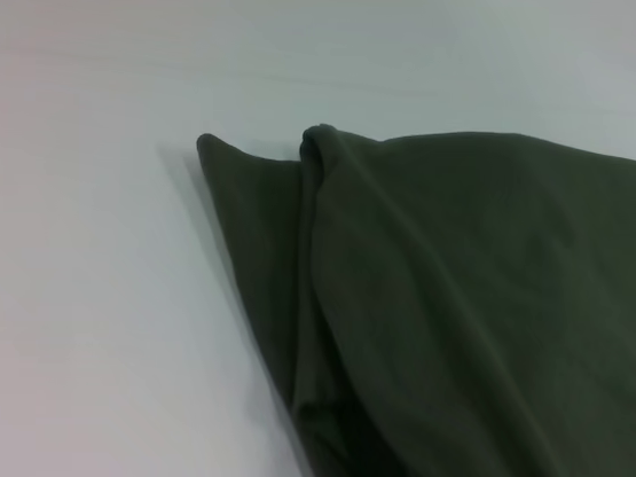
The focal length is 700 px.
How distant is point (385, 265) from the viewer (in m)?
0.252

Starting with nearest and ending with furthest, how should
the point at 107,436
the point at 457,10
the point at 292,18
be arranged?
the point at 107,436 → the point at 292,18 → the point at 457,10

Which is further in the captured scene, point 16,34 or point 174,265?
point 16,34

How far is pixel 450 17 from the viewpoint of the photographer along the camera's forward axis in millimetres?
558

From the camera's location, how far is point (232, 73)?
385mm

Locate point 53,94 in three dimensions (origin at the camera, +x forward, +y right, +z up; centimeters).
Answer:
(32.0, -12.0, 6.5)

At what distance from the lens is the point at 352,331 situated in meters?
0.234

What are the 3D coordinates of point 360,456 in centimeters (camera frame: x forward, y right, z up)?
(21.8, 1.3, -6.8)

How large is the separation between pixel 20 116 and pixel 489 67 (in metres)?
0.334

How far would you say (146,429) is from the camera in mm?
212

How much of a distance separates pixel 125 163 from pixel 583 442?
0.208m

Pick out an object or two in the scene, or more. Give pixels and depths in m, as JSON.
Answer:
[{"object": "shirt", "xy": [466, 321], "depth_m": 0.235}]

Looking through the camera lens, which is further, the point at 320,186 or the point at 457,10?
the point at 457,10

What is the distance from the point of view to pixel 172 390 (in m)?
0.225

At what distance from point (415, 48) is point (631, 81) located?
0.700ft

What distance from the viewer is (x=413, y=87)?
443 millimetres

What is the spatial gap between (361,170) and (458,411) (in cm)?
11.2

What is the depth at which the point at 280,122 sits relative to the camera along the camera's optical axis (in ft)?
1.192
